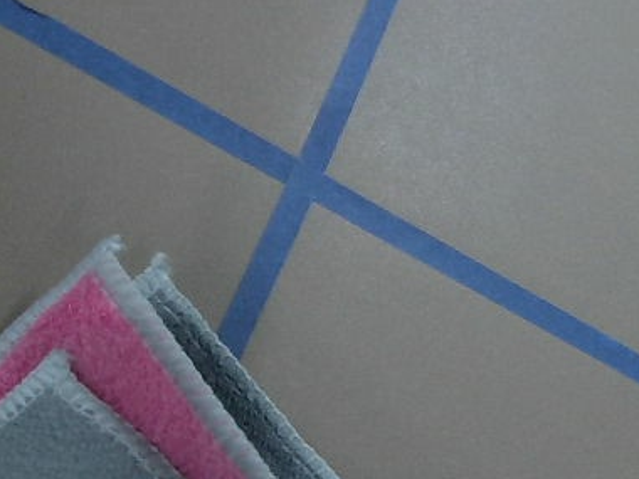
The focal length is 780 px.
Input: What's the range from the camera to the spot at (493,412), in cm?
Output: 25.7 cm
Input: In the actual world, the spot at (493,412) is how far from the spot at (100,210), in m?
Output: 0.141 m
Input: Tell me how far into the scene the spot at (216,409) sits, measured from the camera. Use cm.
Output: 20.0 cm
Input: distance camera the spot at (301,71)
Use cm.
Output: 25.8 cm
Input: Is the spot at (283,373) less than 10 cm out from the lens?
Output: no
